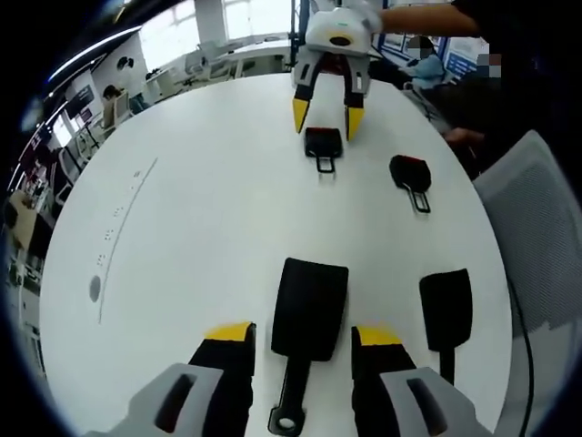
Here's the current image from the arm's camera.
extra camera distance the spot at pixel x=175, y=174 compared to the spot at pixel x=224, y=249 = 6 cm
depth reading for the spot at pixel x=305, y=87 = 20 cm
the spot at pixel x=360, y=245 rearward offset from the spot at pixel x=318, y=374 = 5 cm
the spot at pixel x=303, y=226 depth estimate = 20 cm
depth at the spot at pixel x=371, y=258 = 18 cm
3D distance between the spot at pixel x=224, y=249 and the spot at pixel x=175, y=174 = 17 cm
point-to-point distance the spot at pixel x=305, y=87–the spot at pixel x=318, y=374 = 32 cm
